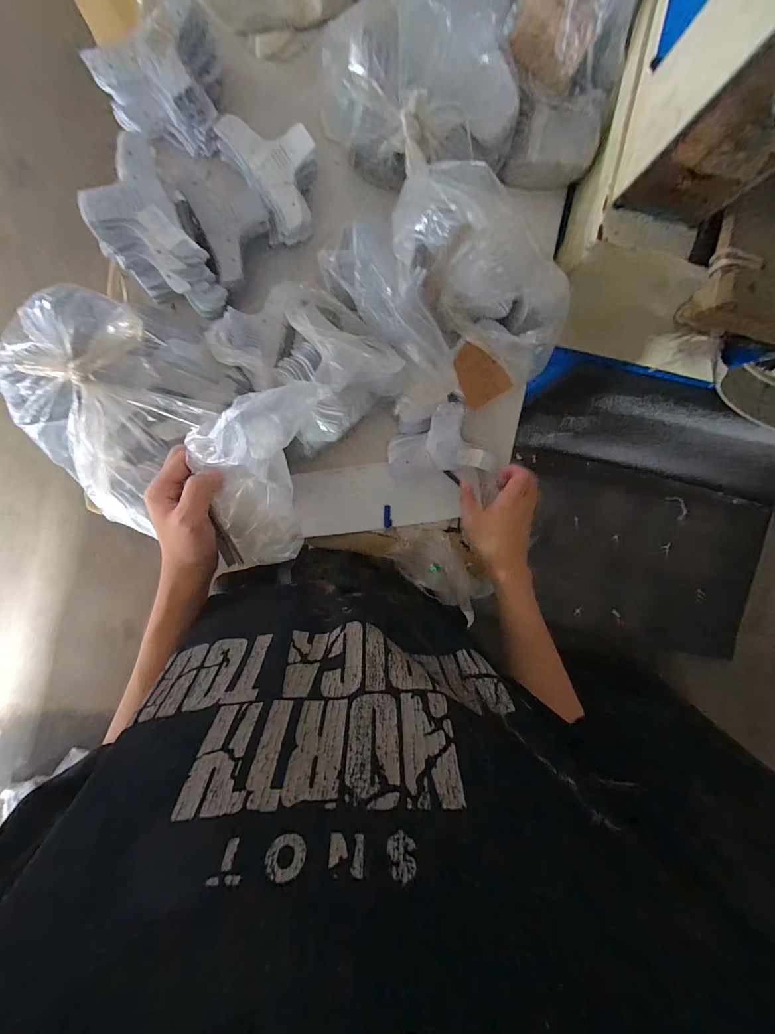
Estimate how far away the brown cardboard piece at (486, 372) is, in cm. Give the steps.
Opposite edges: (460, 347), (494, 399)
True size: about 8.6 cm
Size in pixels = sqrt((494 - 460)^2 + (399 - 347)^2) = 62 px
Focal length: about 380 px
Distance from the camera = focal length * true size / size in pixels = 380 * 8.6 / 62 = 52.7 cm
